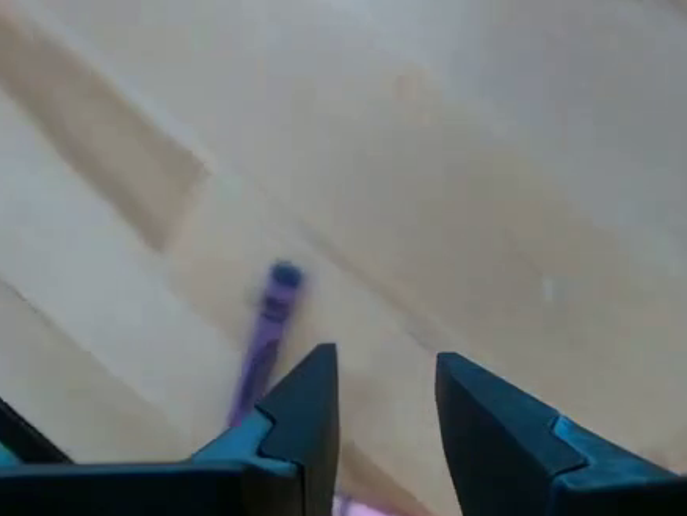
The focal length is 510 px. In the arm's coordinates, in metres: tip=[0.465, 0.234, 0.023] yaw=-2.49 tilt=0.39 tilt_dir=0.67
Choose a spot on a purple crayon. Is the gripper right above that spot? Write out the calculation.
Purple crayon: at (281, 292)
Going straight down, the gripper lands at: (426, 327)
Offset right in the picture: about -0.040 m
Offset up in the picture: about 0.004 m
Picture right, in the arm's axes = (cos(yaw), sin(yaw)) = (cos(-2.49), sin(-2.49)) = (-0.795, -0.606)
Picture up, in the arm's axes = (-sin(yaw), cos(yaw)) = (0.606, -0.795)
Move = offset right * picture right + offset up * picture up = -0.040 * (-0.795, -0.606) + 0.004 * (0.606, -0.795) = (0.034, 0.021) m
Goal = tip + move = (0.465, 0.234) + (0.034, 0.021) = (0.499, 0.255) m
Distance to move = sqrt(0.034^2 + 0.021^2) = 0.040 m
Lined up (within 0.02 m)? 0.040 >= 0.02, so no
